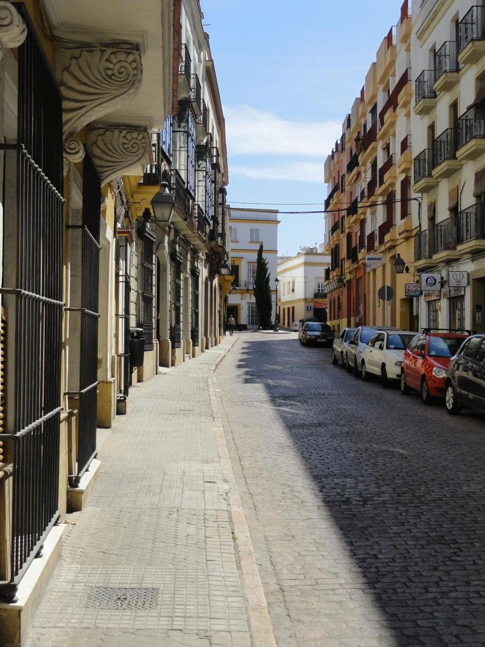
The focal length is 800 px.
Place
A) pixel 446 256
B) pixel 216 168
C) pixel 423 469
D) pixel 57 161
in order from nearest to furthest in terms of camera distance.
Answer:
pixel 57 161
pixel 423 469
pixel 446 256
pixel 216 168

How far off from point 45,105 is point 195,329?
2827 centimetres

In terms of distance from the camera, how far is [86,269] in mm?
7217

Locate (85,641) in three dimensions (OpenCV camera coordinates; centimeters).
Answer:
(-81, 165, 417)

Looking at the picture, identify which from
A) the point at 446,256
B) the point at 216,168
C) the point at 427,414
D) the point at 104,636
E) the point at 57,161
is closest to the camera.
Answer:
the point at 104,636

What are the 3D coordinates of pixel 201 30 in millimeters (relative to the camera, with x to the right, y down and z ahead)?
(-1566, -11309, 30636)

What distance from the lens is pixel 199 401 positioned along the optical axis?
15.7 meters

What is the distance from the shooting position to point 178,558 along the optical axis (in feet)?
18.5

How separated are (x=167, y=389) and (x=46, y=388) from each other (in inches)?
500

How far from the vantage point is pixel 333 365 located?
1144 inches

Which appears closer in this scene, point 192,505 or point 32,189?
point 32,189

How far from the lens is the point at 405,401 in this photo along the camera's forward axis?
16991 millimetres

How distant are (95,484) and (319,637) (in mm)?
3851

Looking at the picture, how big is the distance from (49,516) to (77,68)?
328 centimetres

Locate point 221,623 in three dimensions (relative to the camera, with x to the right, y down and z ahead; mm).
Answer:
(-120, 1677, 4502)

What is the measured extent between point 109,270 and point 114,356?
2183 mm

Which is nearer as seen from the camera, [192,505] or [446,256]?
[192,505]

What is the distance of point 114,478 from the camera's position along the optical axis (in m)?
8.25

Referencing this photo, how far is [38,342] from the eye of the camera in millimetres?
4680

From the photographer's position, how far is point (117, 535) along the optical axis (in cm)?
616

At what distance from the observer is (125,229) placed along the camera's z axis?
13.1m

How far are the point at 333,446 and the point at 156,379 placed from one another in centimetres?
979

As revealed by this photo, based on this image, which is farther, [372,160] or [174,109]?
[372,160]
